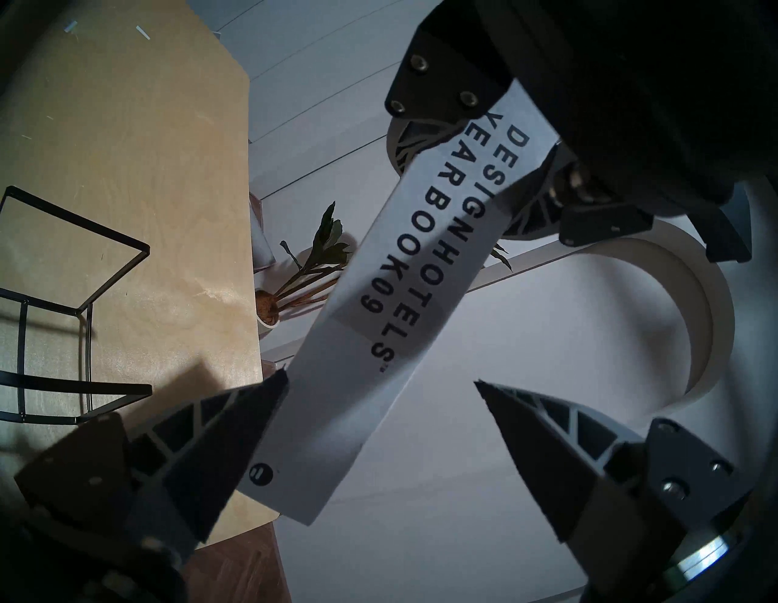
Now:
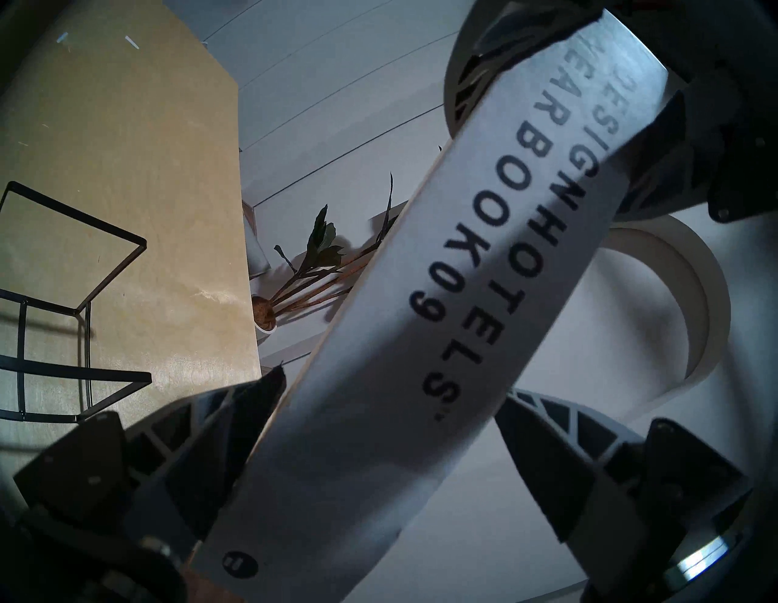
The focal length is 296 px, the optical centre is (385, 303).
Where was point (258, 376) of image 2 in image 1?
[259, 377]
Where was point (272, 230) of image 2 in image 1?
[279, 224]
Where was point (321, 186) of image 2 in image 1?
[330, 181]
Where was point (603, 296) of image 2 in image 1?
[608, 305]
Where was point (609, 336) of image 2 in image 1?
[612, 346]
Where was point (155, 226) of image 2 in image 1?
[160, 222]
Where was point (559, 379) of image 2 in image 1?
[560, 386]
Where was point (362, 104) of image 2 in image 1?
[373, 100]
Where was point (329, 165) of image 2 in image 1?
[338, 161]
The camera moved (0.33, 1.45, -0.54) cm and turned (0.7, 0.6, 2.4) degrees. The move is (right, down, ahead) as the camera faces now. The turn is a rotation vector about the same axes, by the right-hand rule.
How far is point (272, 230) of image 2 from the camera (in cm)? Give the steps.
Match in image 1: (279, 224)
Lens distortion: small
With the camera's turn undone = (279, 224) rotated by (-0.7, -0.6, -2.4) degrees = (273, 232)
Shift in y = 232 - 230 = 2 px, too small to triangulate
Depth by eye ≈ 206.9 cm
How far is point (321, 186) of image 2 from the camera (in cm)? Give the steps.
Match in image 1: (330, 181)
Lens distortion: small
With the camera's turn undone = (330, 181) rotated by (-0.7, -0.6, -2.4) degrees = (322, 187)
Shift in x = 322 - 321 = 1 px, too small to triangulate
Depth by eye ≈ 203.1 cm
